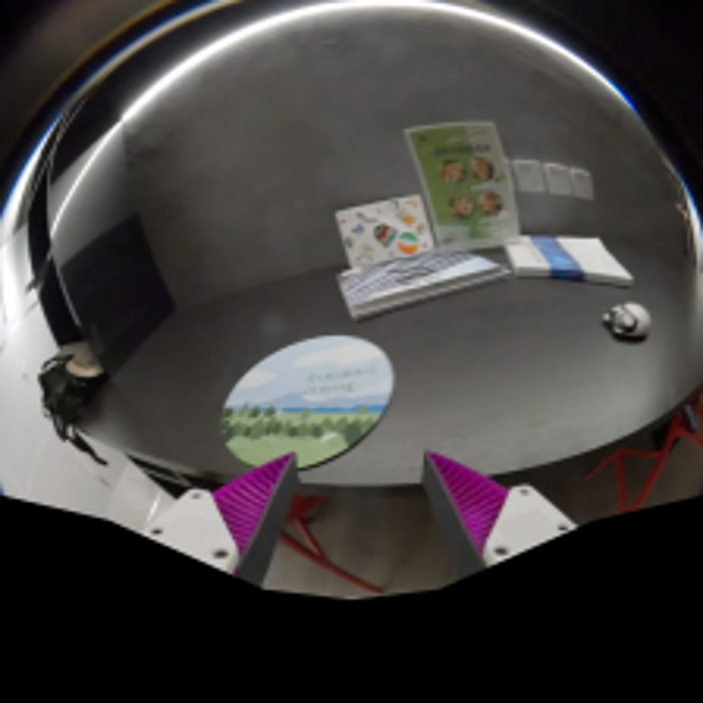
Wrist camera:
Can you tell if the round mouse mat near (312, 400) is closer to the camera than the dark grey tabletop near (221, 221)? Yes.
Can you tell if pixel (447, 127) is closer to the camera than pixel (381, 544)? Yes.
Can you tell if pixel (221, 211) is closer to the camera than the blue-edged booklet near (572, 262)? No.
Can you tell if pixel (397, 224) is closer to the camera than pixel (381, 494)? No.
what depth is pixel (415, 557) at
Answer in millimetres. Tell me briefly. Approximately 889 millimetres.
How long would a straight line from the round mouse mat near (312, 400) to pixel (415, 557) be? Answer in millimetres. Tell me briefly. Close to 1052 millimetres.
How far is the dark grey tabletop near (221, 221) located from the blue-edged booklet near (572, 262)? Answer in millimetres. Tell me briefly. Roughly 901 millimetres in a straight line.
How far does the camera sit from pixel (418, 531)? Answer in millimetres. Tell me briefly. Maybe 992 millimetres.
